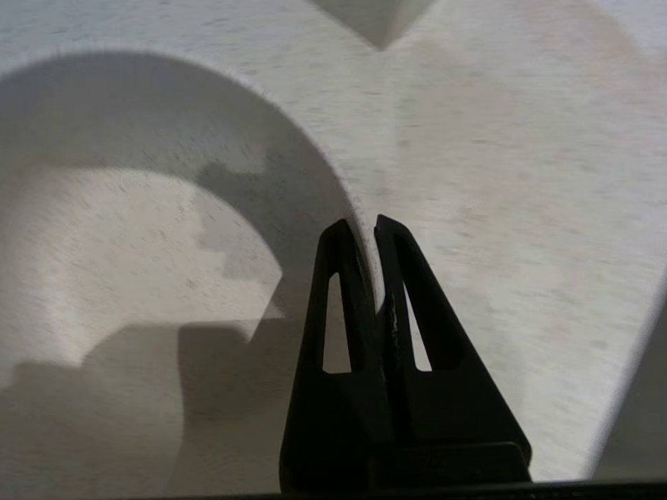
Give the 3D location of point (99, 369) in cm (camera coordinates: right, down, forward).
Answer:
(-7.9, 4.0, 14.9)

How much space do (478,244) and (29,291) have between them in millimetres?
179

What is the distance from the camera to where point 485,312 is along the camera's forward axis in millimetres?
200

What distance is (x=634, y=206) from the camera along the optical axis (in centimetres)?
23.4

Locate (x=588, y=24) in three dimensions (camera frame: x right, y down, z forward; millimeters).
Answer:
(148, -131, 264)

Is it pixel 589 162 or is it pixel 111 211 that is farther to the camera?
pixel 589 162

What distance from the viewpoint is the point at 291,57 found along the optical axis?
9.10 inches

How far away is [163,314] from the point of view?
15.9 centimetres

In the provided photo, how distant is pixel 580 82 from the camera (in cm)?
26.4

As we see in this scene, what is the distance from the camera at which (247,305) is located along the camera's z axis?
0.535 ft

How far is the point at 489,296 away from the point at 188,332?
12.8cm

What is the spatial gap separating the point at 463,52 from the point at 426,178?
3.56 inches

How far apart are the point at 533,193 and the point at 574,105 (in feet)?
0.234

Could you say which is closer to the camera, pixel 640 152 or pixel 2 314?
pixel 2 314

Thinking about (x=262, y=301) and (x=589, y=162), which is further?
(x=589, y=162)

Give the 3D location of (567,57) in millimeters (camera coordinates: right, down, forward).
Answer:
(138, -114, 269)

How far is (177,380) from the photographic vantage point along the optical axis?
0.153 metres

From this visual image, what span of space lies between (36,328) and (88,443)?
0.042 metres

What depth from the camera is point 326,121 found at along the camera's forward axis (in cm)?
22.1

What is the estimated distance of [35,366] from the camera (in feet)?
0.452

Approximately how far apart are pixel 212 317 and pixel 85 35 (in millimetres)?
154
